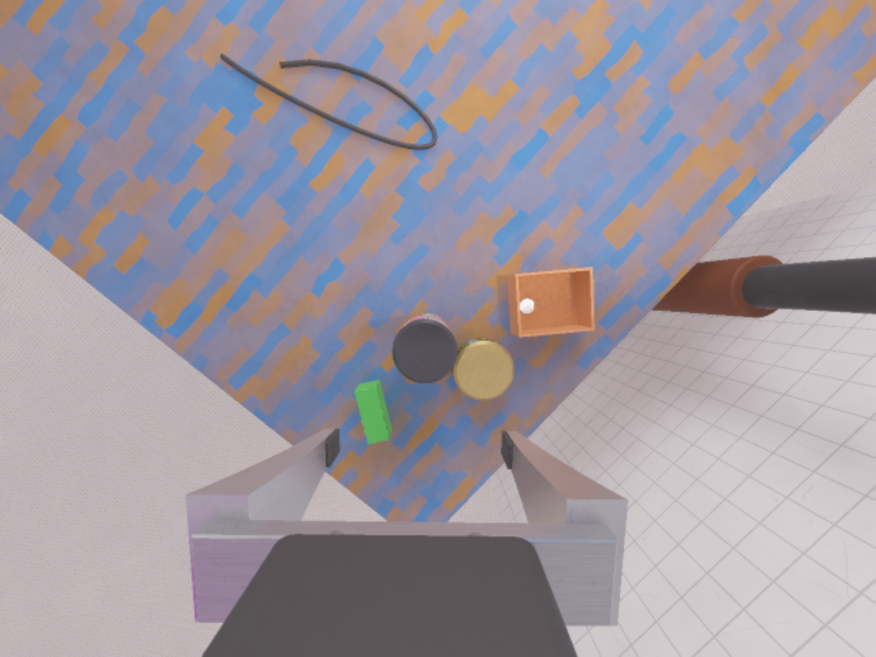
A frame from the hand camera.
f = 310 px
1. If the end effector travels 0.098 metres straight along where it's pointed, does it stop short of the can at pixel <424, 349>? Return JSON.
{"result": true}
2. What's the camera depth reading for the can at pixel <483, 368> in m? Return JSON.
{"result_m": 0.425}
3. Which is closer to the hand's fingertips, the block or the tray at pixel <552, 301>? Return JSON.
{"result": "block"}
